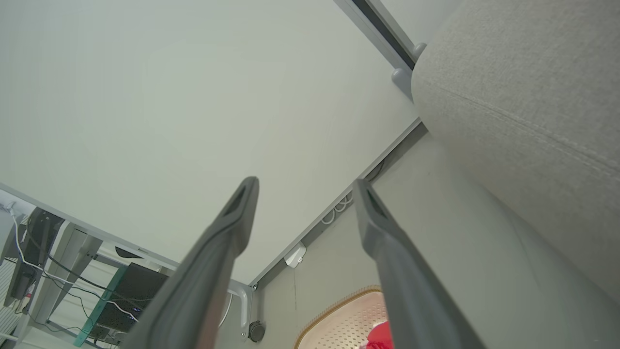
Prompt: I'd like the distance from the camera to the seat at (522, 87). Tell me briefly.
Response: Somewhere near 0.199 metres.

Prompt: Let me check the distance from the spot at pixel (439, 167) to the seat at (522, 87). Tell me briefly.
Response: I get 0.484 metres.

Prompt: The spot at pixel (382, 103) is how far from the camera? Tell me briefly.
Response: Estimated at 0.671 metres.

Prompt: What's the distance to the spot at pixel (439, 167) from the camera position? Tell me briefly.
Response: 0.647 metres or so.

Prompt: Is the spot at pixel (94, 92) more distant from the camera than 0.2 metres? Write 1 for yes and 0 for no.
Response: 1

Prompt: Quick sanity check: the spot at pixel (451, 17) more than 0.3 metres out from the camera? Write 1 for yes and 0 for no.
Response: 1

Prompt: By what amount is the spot at pixel (67, 266) deeper than the spot at pixel (156, 53)? Tell me briefly.
Response: About 0.348 metres.

Prompt: Please verify whether the lens is less than 2 metres from the spot at pixel (252, 172). Write 1 for yes and 0 for no.
Response: 1

